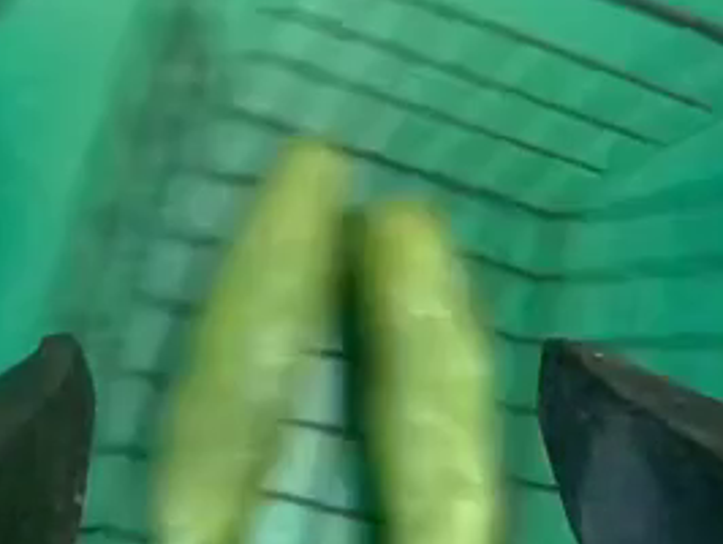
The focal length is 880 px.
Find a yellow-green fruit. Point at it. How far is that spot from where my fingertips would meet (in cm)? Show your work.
Where the fingertips would meet: pixel (323, 374), depth: about 11.0 cm
Yellow-green fruit: pixel (273, 295), depth: about 30.6 cm
Forward = object depth - fingertip depth = 30.6 - 11.0 = 19.6 cm
Right of the fingertips: about 0.1 cm
Down from the fingertips: about 0.7 cm
Distance = sqrt(forward^2 + right^2 + down^2) = sqrt(19.6^2 + 0.1^2 + 0.7^2) = 19.6 cm
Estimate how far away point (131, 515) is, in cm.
31.8
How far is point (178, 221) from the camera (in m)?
0.35
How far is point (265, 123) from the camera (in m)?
0.36
